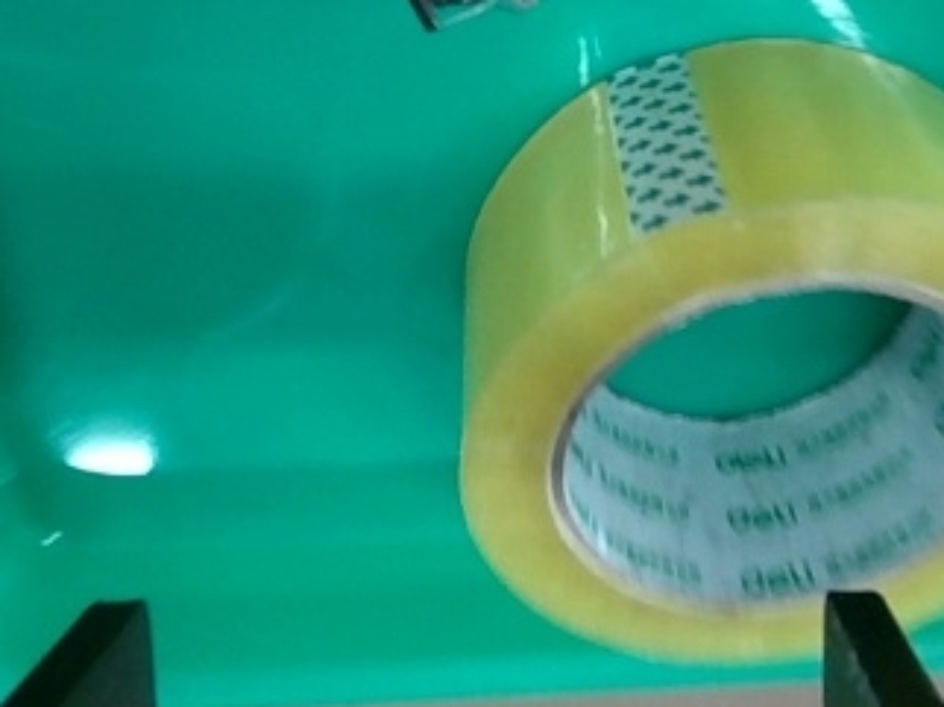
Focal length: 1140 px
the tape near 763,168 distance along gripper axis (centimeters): 1.4
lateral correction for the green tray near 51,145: left
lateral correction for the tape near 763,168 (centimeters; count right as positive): 4.0
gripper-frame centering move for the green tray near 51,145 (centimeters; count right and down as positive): -8.0, -6.7
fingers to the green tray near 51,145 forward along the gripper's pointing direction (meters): 0.040
